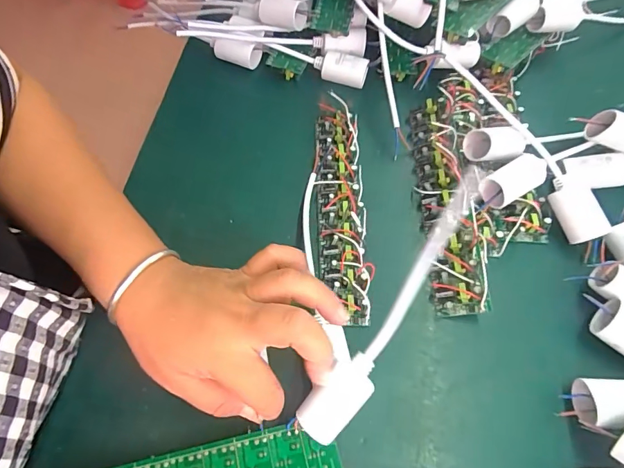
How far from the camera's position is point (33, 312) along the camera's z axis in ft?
0.694

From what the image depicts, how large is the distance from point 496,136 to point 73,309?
0.330 m

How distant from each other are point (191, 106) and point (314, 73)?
13.6 centimetres

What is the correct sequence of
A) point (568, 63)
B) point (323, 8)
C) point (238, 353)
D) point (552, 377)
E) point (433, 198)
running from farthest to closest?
1. point (568, 63)
2. point (323, 8)
3. point (433, 198)
4. point (552, 377)
5. point (238, 353)

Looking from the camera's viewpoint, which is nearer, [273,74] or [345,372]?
[345,372]

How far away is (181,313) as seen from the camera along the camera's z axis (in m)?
0.241

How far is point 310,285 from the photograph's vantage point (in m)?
0.242

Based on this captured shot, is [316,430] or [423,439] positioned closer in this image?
[316,430]

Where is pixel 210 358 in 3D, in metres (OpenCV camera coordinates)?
(-0.056, 0.068, 0.229)

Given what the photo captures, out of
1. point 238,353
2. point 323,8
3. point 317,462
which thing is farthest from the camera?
point 323,8

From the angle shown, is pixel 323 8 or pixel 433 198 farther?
pixel 323 8

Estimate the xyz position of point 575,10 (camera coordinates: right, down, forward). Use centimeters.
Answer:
(27.0, -23.0, 44.5)

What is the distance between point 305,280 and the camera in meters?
0.243

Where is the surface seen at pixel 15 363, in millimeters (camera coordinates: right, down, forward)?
(-146, 64, 200)

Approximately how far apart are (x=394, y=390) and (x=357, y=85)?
0.292 metres

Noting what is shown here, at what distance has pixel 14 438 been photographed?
0.660 ft

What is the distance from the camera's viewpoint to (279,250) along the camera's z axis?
0.267 meters

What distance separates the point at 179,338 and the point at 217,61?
0.331 m

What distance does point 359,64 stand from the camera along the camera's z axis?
41.4 centimetres

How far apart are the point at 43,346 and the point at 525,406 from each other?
0.297 m

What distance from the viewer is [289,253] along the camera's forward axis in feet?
0.876

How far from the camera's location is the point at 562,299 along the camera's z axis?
0.326 m

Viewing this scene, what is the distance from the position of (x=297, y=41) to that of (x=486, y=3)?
0.183 meters
